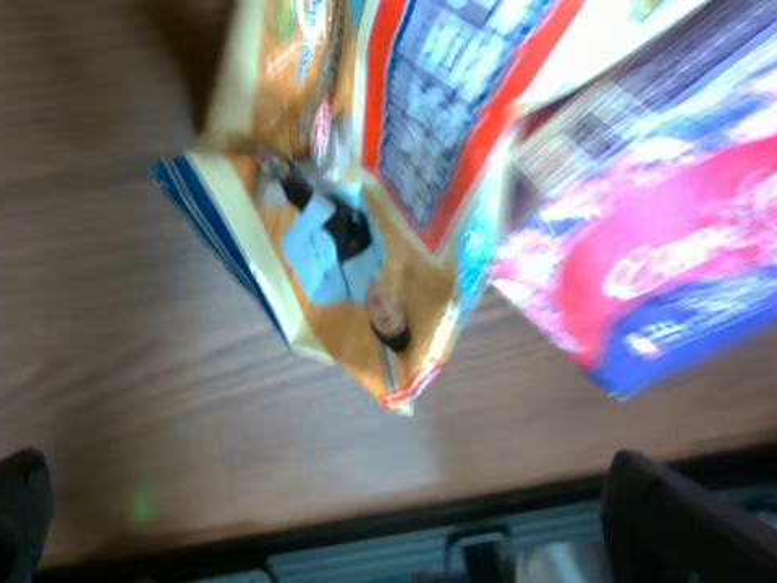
in-plane offset from the tool axis to the package at (335, 185) (centimeters; positive means right and down)	[0.6, -2.6]
fingers to the package at (335, 185) forward along the gripper's axis (centimeters)	10.6
